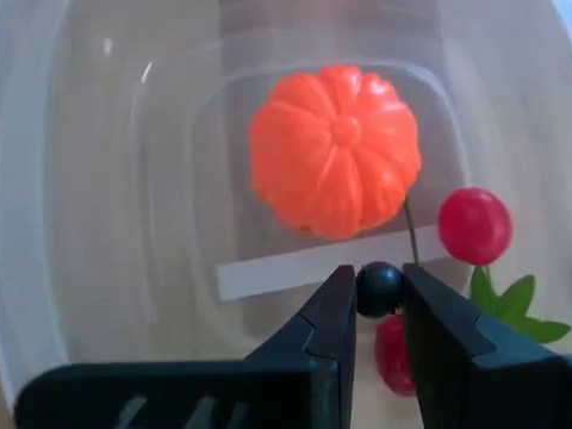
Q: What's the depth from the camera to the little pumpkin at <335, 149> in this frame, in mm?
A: 106mm
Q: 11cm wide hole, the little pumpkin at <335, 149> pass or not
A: yes
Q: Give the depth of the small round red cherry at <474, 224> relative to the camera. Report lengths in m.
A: 0.132m
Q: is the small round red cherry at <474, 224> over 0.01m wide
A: yes
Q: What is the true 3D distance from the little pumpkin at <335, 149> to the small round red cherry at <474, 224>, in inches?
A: 2.3in
